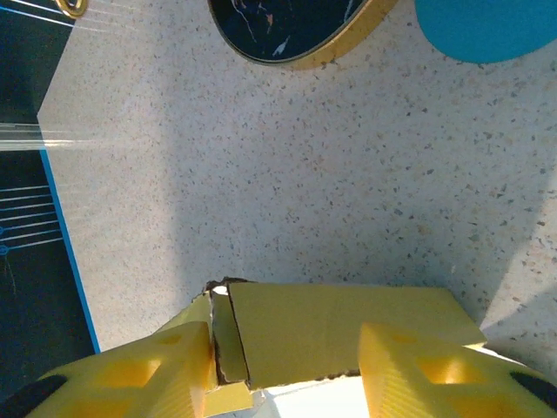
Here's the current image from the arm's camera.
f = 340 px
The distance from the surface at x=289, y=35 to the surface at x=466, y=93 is 0.102 m.
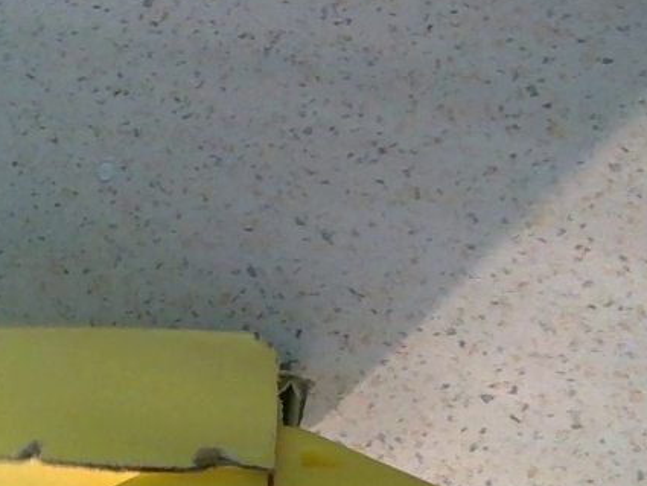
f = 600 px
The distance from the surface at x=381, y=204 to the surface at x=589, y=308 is 0.083 m.
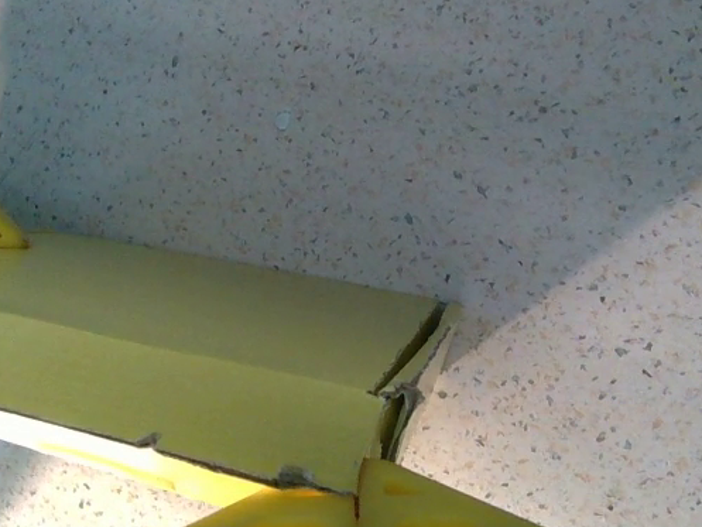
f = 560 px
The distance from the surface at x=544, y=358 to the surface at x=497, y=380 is 0.020 m.
